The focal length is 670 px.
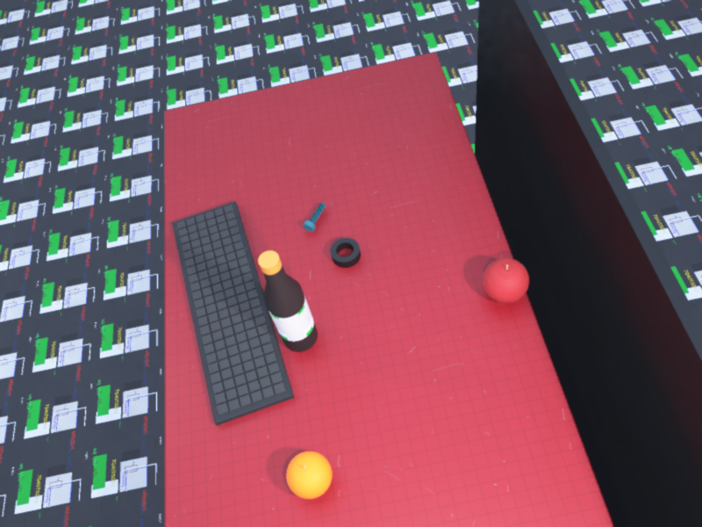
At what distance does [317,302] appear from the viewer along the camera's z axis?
3.821 ft

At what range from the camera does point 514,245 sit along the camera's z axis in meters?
1.561

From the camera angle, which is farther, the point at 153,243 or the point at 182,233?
the point at 153,243

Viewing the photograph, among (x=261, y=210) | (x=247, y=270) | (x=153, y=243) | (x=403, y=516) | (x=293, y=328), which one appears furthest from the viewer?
(x=153, y=243)

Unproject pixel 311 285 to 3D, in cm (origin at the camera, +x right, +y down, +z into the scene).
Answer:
(-6.9, 3.8, 118.7)

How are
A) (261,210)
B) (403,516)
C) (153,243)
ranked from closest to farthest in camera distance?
(403,516)
(261,210)
(153,243)

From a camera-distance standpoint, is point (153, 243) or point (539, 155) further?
point (153, 243)

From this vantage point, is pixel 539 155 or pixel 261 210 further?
pixel 261 210

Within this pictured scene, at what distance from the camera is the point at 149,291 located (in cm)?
224.6

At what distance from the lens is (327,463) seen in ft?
3.153

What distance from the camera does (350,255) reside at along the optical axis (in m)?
1.188

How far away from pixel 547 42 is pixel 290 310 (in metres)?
0.606

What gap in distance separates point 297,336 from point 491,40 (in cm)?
75.5

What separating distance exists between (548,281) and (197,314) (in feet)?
2.248

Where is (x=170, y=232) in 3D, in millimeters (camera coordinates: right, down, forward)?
(-351, -61, 1299)

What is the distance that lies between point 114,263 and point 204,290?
4.191ft

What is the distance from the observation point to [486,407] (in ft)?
3.341

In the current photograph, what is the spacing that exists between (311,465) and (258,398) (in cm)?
16.3

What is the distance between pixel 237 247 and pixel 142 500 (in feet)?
3.244

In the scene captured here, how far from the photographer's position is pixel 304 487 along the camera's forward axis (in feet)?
3.067

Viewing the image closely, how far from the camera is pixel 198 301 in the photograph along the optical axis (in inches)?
46.39

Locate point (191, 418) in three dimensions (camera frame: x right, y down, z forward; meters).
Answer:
(-0.256, 0.249, 1.073)

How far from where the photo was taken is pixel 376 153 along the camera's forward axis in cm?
134.4
